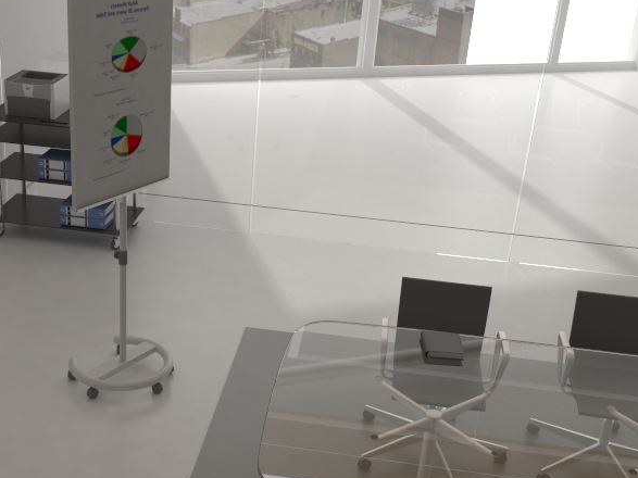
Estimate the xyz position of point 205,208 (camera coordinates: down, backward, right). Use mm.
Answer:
(-227, -7085, -833)

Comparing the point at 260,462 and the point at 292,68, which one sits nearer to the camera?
the point at 260,462

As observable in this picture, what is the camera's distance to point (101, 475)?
424 cm

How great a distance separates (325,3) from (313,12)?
10cm

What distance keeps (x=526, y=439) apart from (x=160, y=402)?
2.06 m

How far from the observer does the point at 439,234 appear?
6.99m

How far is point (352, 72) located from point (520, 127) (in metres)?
1.19

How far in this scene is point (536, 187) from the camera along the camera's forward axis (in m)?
6.80

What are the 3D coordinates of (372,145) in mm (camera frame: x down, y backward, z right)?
(-651, -6799, 367)

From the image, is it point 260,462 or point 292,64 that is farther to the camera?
point 292,64

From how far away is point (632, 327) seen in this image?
4.64m

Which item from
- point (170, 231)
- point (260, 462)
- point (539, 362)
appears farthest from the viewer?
point (170, 231)

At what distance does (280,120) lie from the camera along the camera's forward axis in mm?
6792

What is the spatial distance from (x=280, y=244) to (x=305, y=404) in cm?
341

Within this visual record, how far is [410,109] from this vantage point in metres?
6.68

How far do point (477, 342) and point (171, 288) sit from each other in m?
2.52

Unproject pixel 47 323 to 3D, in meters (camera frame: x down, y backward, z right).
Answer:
(0.49, -5.53, -1.59)

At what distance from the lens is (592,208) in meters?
6.81

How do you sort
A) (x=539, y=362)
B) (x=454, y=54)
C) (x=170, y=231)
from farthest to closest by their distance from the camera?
(x=170, y=231) → (x=454, y=54) → (x=539, y=362)

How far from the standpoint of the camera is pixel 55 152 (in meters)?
6.59

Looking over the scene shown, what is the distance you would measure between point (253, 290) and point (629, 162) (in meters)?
2.69

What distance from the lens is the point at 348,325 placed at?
4.25 meters

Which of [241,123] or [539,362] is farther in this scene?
[241,123]
